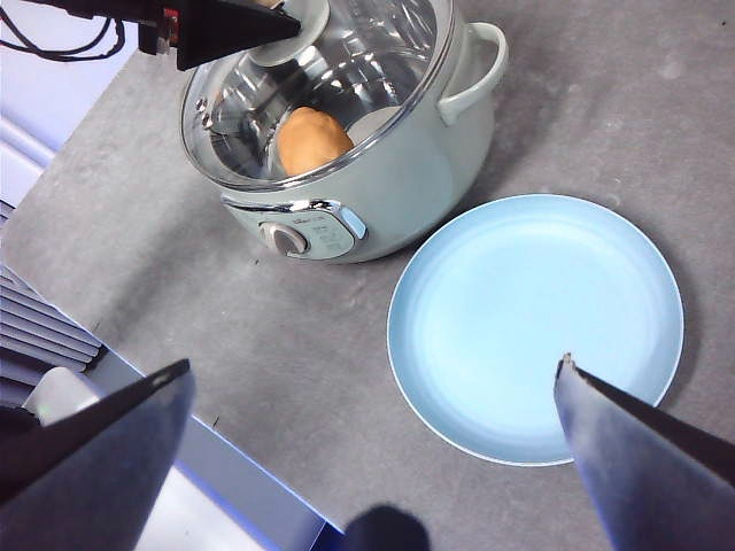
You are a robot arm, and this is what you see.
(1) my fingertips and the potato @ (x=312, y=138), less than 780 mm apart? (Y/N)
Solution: Y
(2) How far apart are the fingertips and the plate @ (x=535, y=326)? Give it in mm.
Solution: 274 mm
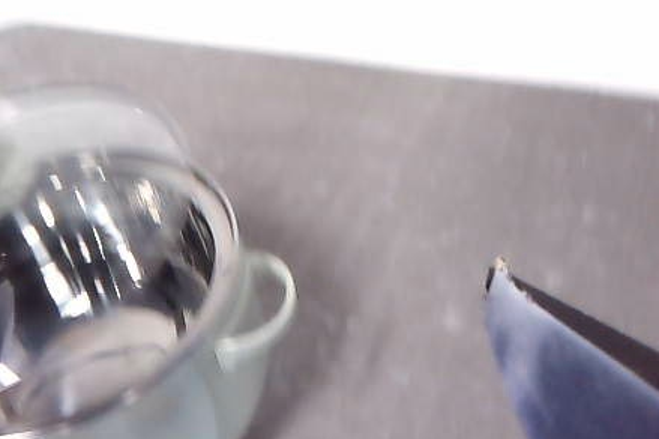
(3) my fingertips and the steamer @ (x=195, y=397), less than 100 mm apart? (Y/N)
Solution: N
